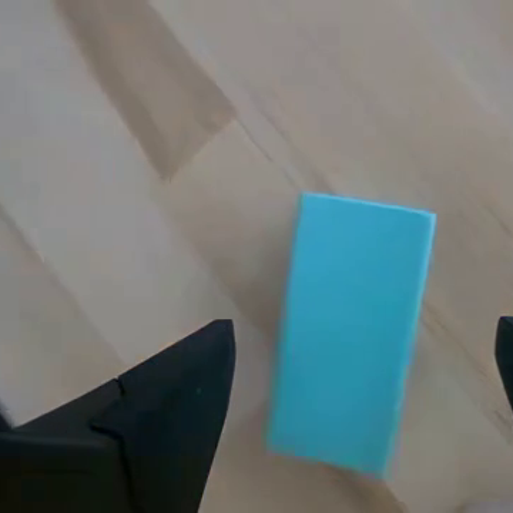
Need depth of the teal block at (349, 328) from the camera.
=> About 100 millimetres.
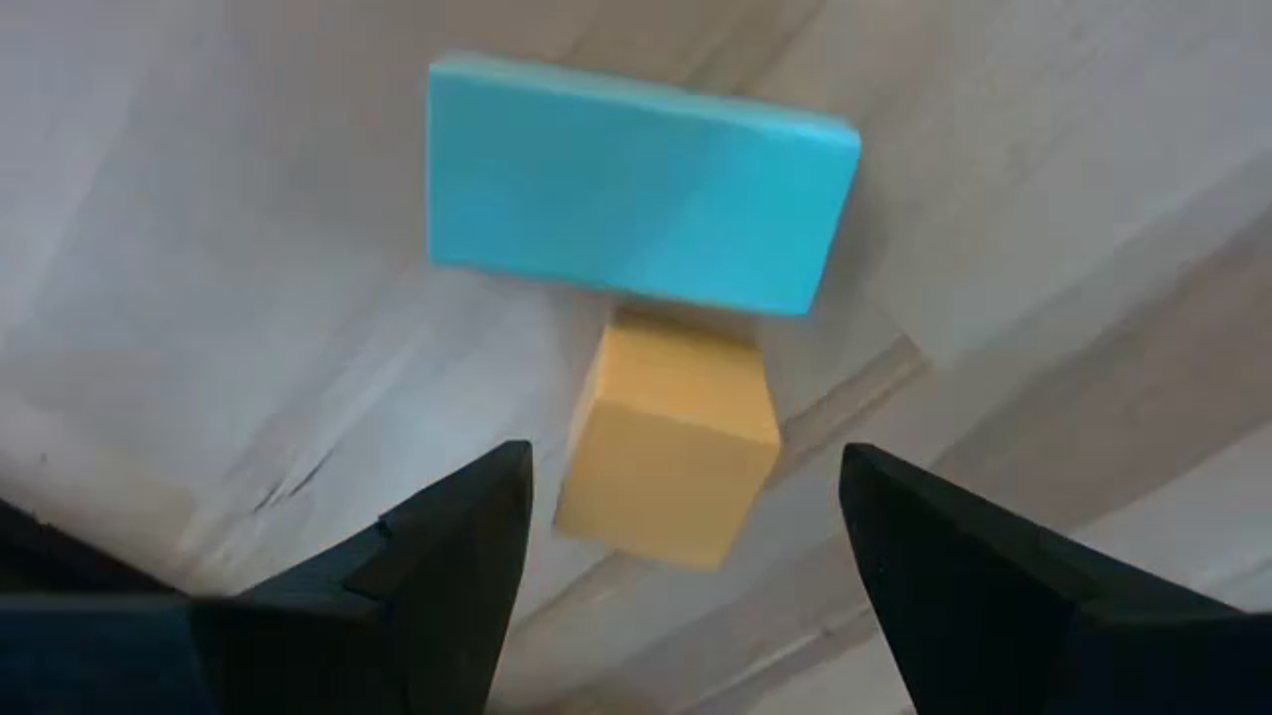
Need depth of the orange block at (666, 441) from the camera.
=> About 97 millimetres.
